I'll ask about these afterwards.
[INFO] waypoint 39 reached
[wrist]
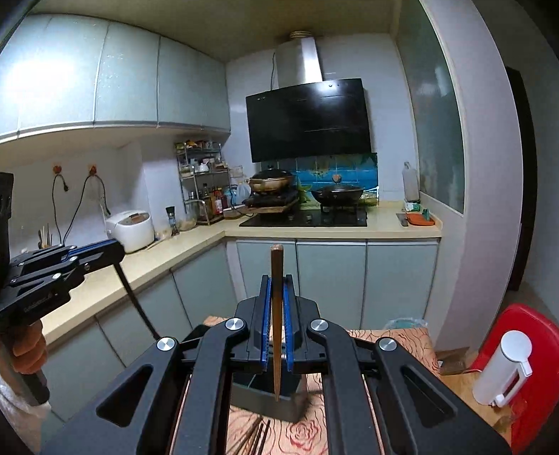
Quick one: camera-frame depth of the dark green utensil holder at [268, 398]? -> The depth of the dark green utensil holder at [268, 398] is 0.268 m.
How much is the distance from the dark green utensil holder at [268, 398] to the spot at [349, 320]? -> As the crow flies, the dark green utensil holder at [268, 398] to the spot at [349, 320] is 1.030 m.
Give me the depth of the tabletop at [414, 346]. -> The range from the camera to the tabletop at [414, 346] is 0.409 m.
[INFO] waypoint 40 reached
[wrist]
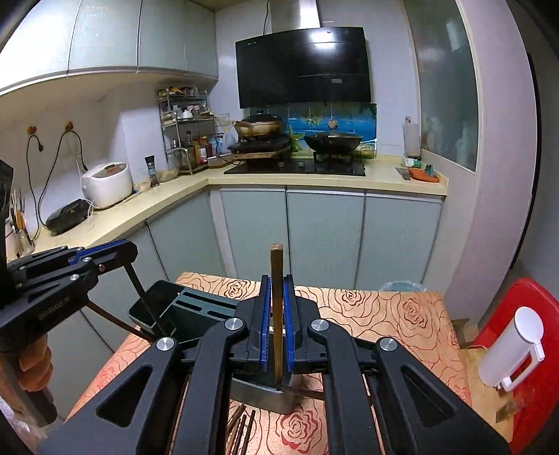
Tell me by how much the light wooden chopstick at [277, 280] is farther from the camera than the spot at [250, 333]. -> With the spot at [250, 333] set to zero depth, the light wooden chopstick at [277, 280] sits at 0.031 m.
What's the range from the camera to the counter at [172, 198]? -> The distance from the camera to the counter at [172, 198] is 0.887 m.
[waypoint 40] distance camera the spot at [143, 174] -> The depth of the spot at [143, 174] is 1.080 m.
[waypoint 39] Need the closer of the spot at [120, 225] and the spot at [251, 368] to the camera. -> The spot at [120, 225] and the spot at [251, 368] differ in depth, and the closer of them is the spot at [251, 368].
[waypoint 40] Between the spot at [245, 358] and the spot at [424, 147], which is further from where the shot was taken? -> Comparing how far the spot at [424, 147] and the spot at [245, 358] are from the camera, the farther is the spot at [424, 147].
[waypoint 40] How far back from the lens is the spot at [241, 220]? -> The spot at [241, 220] sits 1.175 m from the camera.
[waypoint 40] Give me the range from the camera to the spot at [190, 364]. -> The depth of the spot at [190, 364] is 0.060 m.
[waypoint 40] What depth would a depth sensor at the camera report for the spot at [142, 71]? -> The camera is separated from the spot at [142, 71] by 0.750 m.
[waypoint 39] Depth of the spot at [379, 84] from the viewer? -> The estimated depth of the spot at [379, 84] from the camera is 1.185 m.
